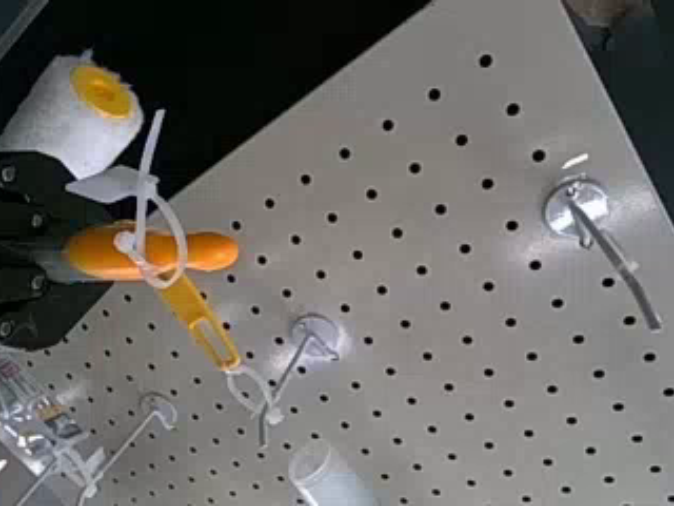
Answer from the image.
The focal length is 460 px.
The spot at (247, 36) appears at a camera distance of 273 mm.
The distance separating the spot at (609, 452) and the spot at (352, 169) is roughly 259 mm.
The z-distance from the camera to the spot at (392, 367) is 324 mm.
